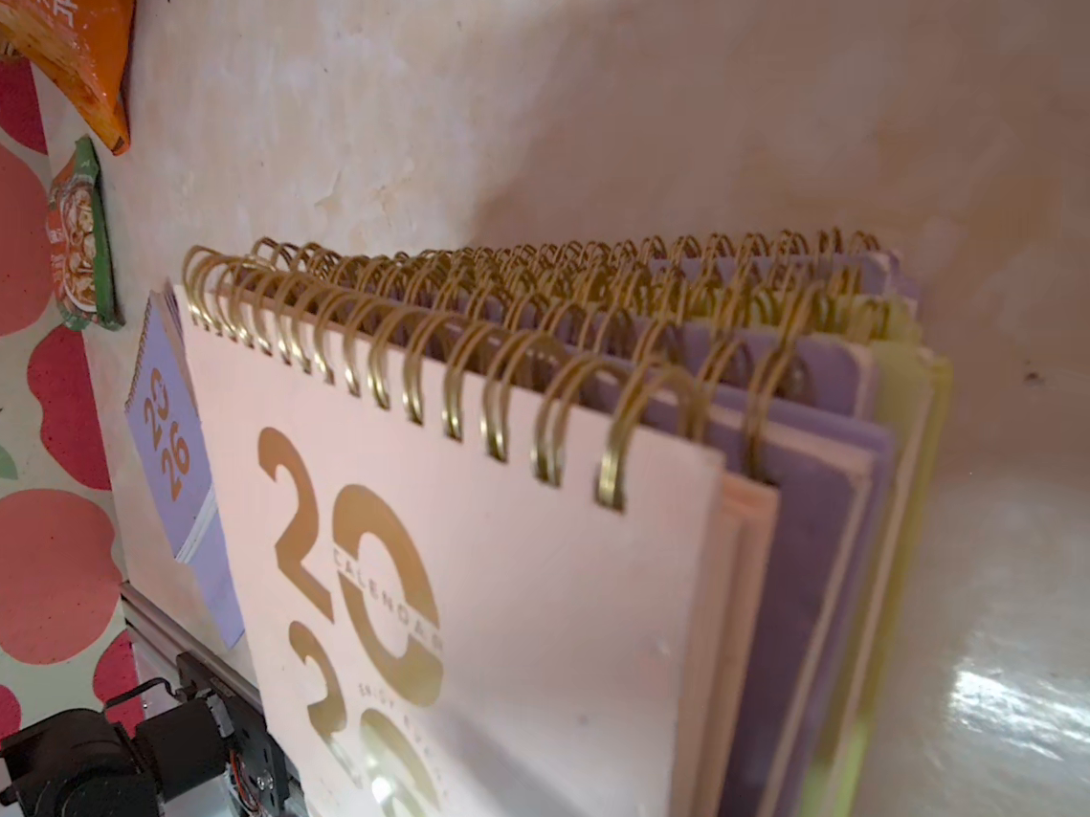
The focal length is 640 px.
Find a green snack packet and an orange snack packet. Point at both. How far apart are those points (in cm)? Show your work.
Green snack packet: at (80, 241), depth ≈ 54.4 cm
Orange snack packet: at (59, 21), depth ≈ 39.8 cm
Difference in the image plane ≈ 10.8 cm
Depth difference = 54.4 - 39.8 = 14.6 cm
Total distance = √(difference in the image plane² + depth difference²) = √(10.8² + 14.6²) = 18.2 cm
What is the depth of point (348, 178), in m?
0.277
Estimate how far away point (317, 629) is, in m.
0.151
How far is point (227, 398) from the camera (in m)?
0.149
